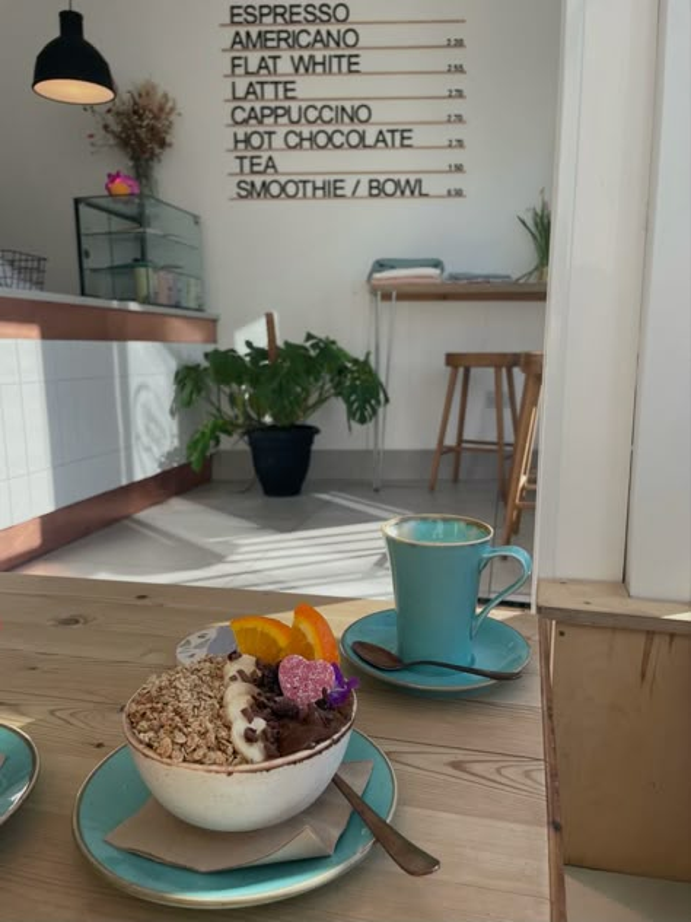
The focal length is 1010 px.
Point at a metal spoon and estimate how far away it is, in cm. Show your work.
Location: (398, 664)
Endpoints: (354, 651), (516, 677)
Apparent size = √((516 - 354)² + (677 - 651)²) = 164 px
Actual size ≈ 13.2 cm
Distance from the camera = focal length · actual size / apparent size = 1010 · 13.2 / 164 = 81.3 cm
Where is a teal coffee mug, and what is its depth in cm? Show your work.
Location: (442, 582)
Endpoints: (433, 668), (448, 515)
Apparent size = √((448 - 433)² + (668 - 515)²) = 154 px
Actual size ≈ 12.4 cm
Distance from the camera = focal length · actual size / apparent size = 1010 · 12.4 / 154 = 81.3 cm
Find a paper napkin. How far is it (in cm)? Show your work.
Location: (242, 846)
Endpoints: (111, 843), (347, 817)
Apparent size = √((347 - 111)² + (843 - 817)²) = 237 px
Actual size ≈ 13.8 cm
Distance from the camera = focal length · actual size / apparent size = 1010 · 13.8 / 237 = 58.8 cm
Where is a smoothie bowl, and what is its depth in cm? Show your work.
Location: (241, 737)
Endpoints: (133, 754), (354, 717)
Apparent size = √((354 - 133)² + (754 - 717)²) = 224 px
Actual size ≈ 13.1 cm
Distance from the camera = focal length · actual size / apparent size = 1010 · 13.1 / 224 = 59.1 cm
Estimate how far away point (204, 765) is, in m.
0.563
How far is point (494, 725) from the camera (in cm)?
74.5
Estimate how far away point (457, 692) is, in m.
0.778
